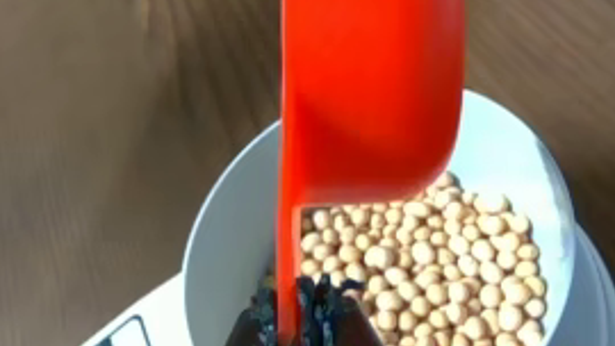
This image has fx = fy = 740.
please estimate depth for the point at [333, 274] Answer: 262 mm.
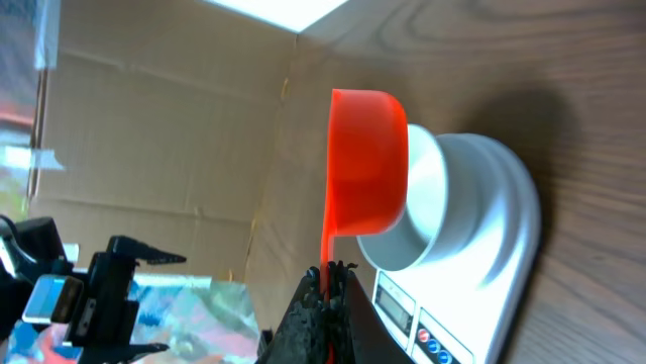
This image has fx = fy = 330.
please estimate depth for the point at [636, 251] Answer: 189 mm.
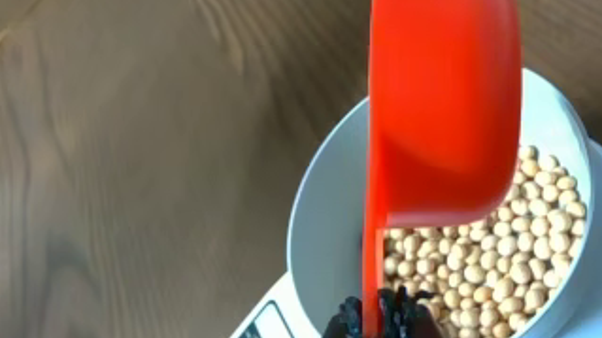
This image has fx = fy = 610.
please estimate depth for the point at [491, 93] Answer: 98 mm.
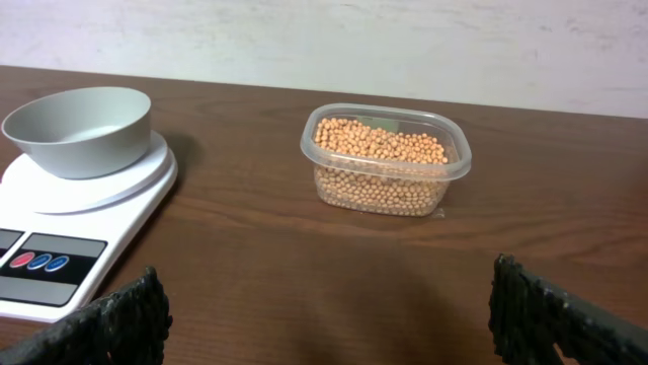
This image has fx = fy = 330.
please estimate depth for the point at [338, 296] Answer: 261 mm.
